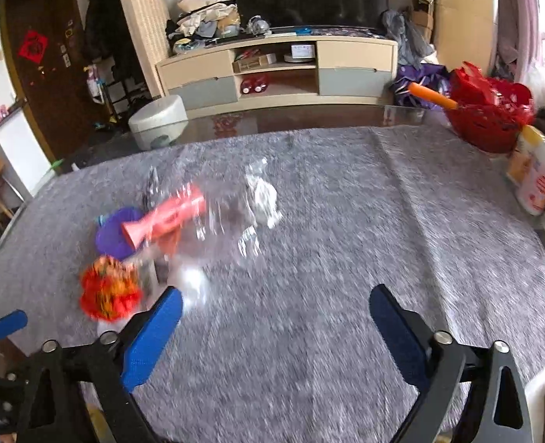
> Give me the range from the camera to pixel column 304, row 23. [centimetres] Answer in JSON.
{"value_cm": 120.7}
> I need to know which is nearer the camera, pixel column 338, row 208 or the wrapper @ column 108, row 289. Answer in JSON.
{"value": "wrapper @ column 108, row 289"}
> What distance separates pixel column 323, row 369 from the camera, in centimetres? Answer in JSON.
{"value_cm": 14.1}
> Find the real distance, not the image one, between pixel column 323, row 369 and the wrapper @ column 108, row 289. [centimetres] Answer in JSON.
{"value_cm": 16.5}
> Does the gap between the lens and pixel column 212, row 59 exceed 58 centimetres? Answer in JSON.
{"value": true}
